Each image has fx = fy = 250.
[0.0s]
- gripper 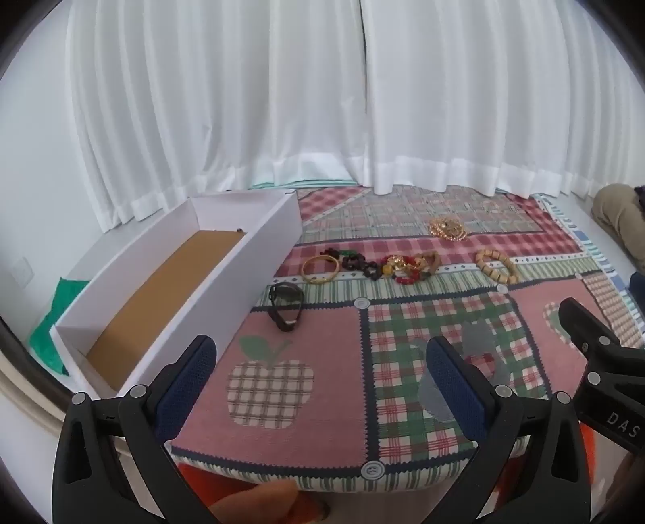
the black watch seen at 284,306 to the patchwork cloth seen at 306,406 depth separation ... 12.3 cm.
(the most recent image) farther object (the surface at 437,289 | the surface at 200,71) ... The surface at 200,71.
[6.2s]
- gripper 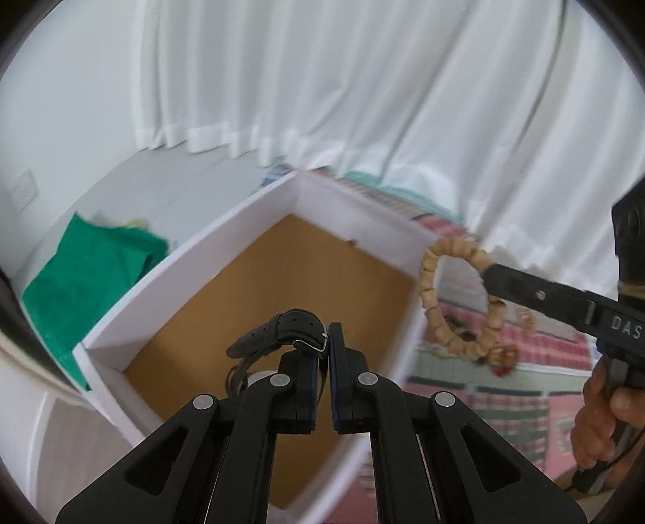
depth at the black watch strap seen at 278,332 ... 9.6 cm.
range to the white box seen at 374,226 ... 42.6 cm.
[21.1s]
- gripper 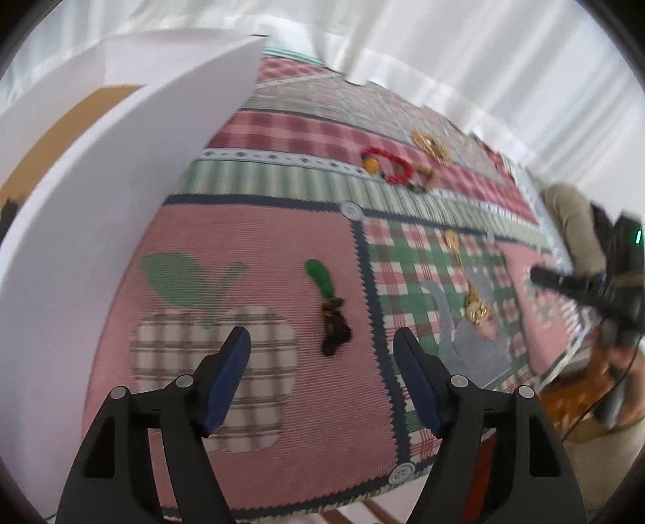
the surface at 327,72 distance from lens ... 40.9 cm.
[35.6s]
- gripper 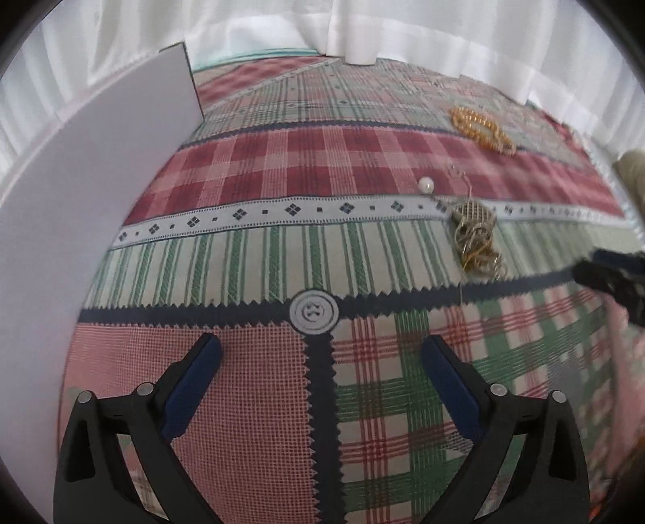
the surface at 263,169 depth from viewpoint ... 16.3 cm.
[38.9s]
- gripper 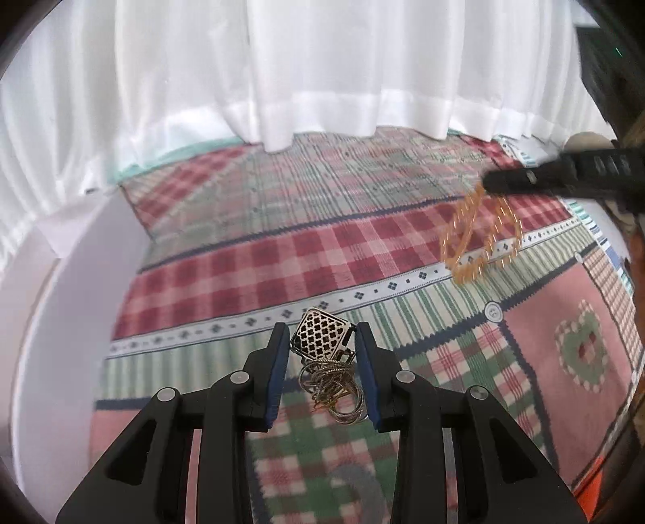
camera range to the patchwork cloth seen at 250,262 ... 24.5 cm.
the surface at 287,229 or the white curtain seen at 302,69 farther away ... The white curtain seen at 302,69.
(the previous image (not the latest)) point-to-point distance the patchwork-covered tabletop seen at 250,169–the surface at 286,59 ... 31.2 cm.
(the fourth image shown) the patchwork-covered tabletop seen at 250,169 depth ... 16.4 cm.
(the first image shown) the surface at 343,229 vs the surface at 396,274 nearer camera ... The surface at 396,274.
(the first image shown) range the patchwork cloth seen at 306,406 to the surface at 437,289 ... 25.3 cm.
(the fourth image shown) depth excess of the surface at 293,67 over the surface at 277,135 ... 9.8 cm.
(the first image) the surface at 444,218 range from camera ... 50.3 cm.
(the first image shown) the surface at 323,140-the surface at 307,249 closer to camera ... The surface at 307,249.
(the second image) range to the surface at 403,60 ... 36.1 cm.
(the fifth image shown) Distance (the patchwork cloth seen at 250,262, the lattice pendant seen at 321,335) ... 14.8 cm.
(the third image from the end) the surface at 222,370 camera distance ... 7.8 cm.
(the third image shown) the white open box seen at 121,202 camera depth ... 10.8 cm.
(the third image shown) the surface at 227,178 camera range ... 19.8 cm.
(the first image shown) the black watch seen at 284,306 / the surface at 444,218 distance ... 39.7 cm.
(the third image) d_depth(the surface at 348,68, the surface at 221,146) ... 17.7 cm.
